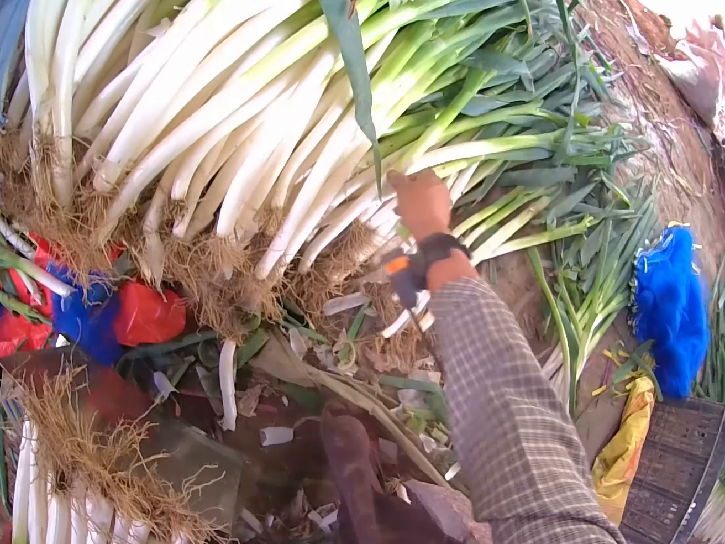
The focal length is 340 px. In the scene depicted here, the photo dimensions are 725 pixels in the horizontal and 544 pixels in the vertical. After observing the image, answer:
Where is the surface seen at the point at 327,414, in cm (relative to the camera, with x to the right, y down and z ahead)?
(-6.1, 23.5, 52.9)

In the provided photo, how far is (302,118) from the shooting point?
0.35m

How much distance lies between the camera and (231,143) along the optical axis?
333 millimetres

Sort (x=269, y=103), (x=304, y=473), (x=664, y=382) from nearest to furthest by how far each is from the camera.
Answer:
(x=269, y=103)
(x=304, y=473)
(x=664, y=382)

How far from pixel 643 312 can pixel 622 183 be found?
363mm

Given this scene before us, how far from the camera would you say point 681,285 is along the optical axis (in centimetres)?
61.9

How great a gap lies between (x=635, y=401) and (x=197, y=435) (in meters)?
0.96

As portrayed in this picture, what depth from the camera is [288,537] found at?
0.50 m

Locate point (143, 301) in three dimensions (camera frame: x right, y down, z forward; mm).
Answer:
(-329, 33, 430)

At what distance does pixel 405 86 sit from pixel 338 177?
16.1cm

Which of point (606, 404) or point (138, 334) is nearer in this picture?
point (138, 334)

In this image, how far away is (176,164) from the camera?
29.9cm

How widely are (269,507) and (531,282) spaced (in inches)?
27.23

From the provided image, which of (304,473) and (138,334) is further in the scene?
(304,473)

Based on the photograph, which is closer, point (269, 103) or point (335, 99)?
point (269, 103)

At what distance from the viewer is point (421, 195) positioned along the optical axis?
434mm

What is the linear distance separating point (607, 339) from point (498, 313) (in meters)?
0.62

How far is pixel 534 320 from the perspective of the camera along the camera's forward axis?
0.62 m

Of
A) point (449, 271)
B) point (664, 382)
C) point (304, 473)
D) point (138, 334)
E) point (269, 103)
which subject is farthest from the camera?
point (664, 382)

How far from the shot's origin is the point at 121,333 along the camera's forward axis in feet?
1.31

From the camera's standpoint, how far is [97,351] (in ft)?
1.28

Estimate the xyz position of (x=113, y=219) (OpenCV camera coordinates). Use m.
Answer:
(-0.247, -0.060, 0.270)

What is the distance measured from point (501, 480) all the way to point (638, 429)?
0.72 m
